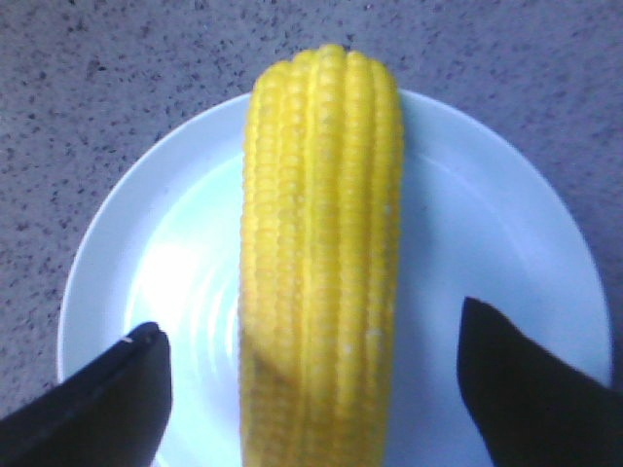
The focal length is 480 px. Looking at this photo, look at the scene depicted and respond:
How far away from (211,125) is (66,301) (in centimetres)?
8.0

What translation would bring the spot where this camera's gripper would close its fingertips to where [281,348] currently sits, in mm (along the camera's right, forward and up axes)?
(-10, 16, -3)

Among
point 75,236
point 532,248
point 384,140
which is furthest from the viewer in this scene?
point 75,236

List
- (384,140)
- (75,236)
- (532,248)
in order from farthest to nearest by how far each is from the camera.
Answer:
(75,236)
(532,248)
(384,140)

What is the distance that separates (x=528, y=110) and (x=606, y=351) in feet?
0.29

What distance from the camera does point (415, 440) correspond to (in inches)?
6.76

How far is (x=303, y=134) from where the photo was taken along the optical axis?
0.442 feet

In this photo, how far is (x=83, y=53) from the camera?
202mm

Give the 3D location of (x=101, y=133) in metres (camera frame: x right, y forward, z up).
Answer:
(-0.085, 0.197, 0.036)

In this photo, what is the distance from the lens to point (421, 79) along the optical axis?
7.39 inches

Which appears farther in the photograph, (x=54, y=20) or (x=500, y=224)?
(x=54, y=20)

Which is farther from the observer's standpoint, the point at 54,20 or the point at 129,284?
the point at 54,20

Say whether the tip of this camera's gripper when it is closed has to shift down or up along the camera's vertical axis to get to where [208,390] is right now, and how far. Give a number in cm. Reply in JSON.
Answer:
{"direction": "down", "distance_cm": 3.0}

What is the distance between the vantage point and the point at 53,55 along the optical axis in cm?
20.3

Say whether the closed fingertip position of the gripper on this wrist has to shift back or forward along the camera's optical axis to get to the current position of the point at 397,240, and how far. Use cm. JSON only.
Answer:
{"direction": "forward", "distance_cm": 2.8}

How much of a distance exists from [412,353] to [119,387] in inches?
4.46

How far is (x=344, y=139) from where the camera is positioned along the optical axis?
13.4 cm

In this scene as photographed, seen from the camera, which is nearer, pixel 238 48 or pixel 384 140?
pixel 384 140

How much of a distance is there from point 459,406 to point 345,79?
0.12 m

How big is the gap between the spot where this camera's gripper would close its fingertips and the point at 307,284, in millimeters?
22

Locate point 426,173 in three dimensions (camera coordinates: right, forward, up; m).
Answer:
(0.044, 0.178, 0.018)

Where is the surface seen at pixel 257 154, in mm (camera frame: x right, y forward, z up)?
(-15, 141, 20)

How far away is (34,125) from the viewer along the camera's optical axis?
0.20m

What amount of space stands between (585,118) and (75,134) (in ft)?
0.66

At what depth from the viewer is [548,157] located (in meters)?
0.18

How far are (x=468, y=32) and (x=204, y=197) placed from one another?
12.1 cm

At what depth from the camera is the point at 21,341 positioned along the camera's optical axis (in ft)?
0.62
